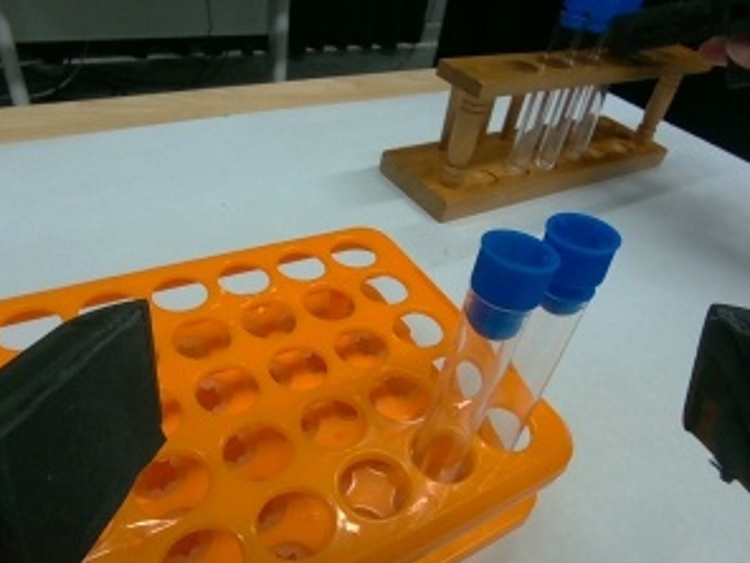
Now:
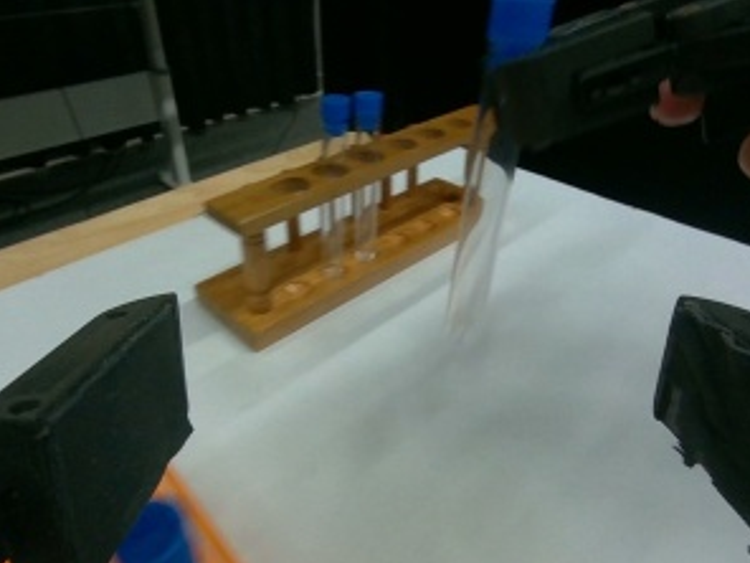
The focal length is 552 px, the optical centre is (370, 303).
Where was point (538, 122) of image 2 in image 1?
moved
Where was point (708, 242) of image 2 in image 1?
out of view
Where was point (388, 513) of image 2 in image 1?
[579, 378]
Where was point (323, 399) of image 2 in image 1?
hidden
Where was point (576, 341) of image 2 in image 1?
[747, 285]
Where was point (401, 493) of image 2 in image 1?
[589, 365]
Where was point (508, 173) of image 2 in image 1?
moved
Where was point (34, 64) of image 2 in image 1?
out of view
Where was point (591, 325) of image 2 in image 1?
out of view
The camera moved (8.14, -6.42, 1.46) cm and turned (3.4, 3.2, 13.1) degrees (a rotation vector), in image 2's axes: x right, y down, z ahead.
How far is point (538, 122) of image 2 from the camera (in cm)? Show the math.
Same point in image 1: it moved, so can't triangulate
Estimated depth: about 14.7 cm
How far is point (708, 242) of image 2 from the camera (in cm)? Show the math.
Same point in image 1: out of view, so can't triangulate
Estimated depth: about 42.8 cm
